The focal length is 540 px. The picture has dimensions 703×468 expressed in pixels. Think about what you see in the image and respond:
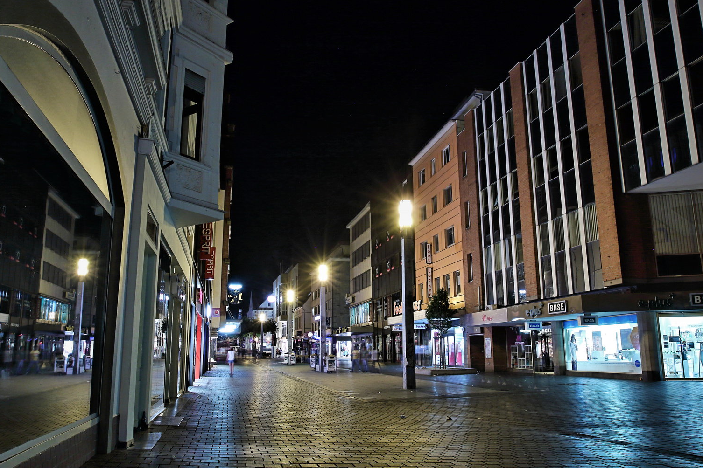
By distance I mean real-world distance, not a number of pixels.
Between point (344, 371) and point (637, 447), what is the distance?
2668 centimetres

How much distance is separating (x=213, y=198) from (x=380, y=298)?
43.0m

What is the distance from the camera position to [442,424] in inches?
424

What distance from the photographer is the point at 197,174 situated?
39.1 ft

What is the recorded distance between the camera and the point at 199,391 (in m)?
18.6

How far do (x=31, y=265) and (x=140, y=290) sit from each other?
11.8ft

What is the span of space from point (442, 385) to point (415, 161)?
28.2 m

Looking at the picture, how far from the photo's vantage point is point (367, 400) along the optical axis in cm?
1587

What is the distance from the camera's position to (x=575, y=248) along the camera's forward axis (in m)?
25.5

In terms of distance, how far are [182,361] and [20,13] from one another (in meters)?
15.0

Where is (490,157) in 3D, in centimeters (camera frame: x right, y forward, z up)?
(873, 3389, 478)

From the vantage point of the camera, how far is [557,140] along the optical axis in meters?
26.9

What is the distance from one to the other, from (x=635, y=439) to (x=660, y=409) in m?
4.80

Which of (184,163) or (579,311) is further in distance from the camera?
(579,311)

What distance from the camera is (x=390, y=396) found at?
1682 cm

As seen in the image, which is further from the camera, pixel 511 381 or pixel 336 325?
pixel 336 325

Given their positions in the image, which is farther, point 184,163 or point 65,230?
point 184,163

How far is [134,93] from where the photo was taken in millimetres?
7634

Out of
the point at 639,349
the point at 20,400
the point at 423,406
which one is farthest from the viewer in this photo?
the point at 639,349

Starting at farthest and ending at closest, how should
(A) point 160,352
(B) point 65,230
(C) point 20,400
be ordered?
(A) point 160,352 > (B) point 65,230 > (C) point 20,400

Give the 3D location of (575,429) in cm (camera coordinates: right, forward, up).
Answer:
(421, 1013, -367)

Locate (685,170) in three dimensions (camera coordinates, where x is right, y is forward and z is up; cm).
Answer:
(1220, 1981, 232)

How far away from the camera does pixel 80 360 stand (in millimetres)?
6242
